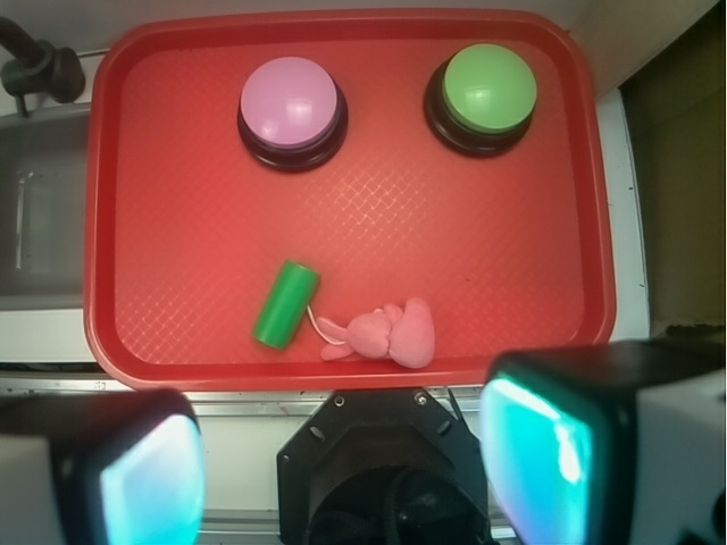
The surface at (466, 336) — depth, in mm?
Roughly 278 millimetres.

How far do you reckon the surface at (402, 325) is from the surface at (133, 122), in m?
That's roughly 0.259 metres.

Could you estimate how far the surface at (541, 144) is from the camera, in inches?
Maybe 11.5 inches.

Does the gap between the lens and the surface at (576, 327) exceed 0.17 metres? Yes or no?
yes

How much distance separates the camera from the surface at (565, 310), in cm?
About 28.2 centimetres from the camera.

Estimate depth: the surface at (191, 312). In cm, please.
Estimated at 27.5 centimetres.

